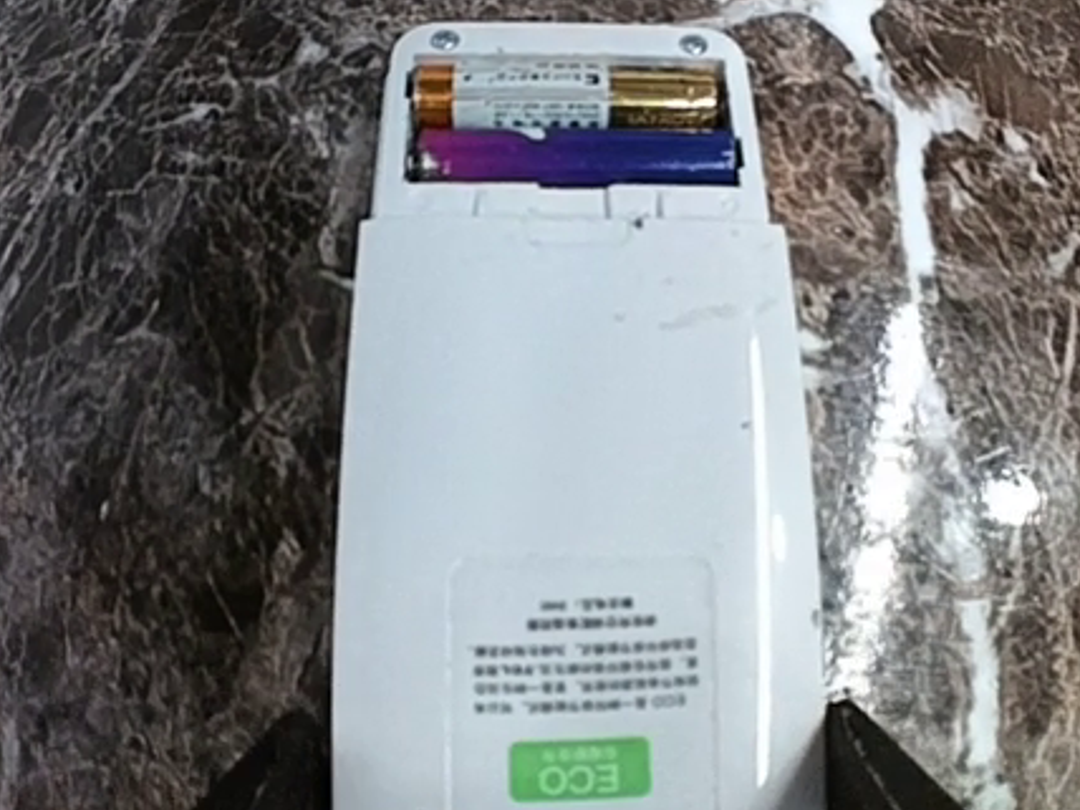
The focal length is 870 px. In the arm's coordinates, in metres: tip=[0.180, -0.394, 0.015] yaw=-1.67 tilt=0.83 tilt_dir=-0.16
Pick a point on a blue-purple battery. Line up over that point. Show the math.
Blue-purple battery: pixel (457, 155)
Where the gripper would land: (572, 755)
Gap right in the image ≈ -0.013 m
Gap up in the image ≈ 0.075 m
Image right, in the arm's axes = (cos(yaw), sin(yaw)) = (cos(-1.67), sin(-1.67)) = (-0.099, -0.995)
Image up, in the arm's axes = (-sin(yaw), cos(yaw)) = (0.995, -0.099)
Move = gap right × image right + gap up × image up = -0.013 × (-0.099, -0.995) + 0.075 × (0.995, -0.099) = (0.076, 0.006) m
Target = tip + move = (0.180, -0.394) + (0.076, 0.006) = (0.256, -0.388) m
Distance to move = √(0.076² + 0.006²) = 0.076 m
Lined up already (within 0.02 m)? 0.076 ≥ 0.02, so no
